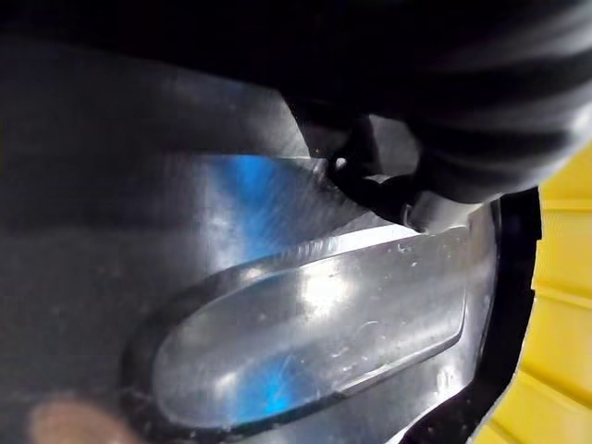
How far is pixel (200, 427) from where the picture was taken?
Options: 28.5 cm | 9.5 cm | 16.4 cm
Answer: 9.5 cm
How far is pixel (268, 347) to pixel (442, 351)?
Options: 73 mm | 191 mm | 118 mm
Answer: 118 mm
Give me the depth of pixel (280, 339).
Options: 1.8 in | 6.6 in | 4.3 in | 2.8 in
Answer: 4.3 in
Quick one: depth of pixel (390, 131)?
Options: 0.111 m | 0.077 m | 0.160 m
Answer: 0.111 m
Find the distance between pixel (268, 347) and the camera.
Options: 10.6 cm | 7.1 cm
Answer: 10.6 cm
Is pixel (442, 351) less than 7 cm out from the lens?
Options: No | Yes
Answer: No
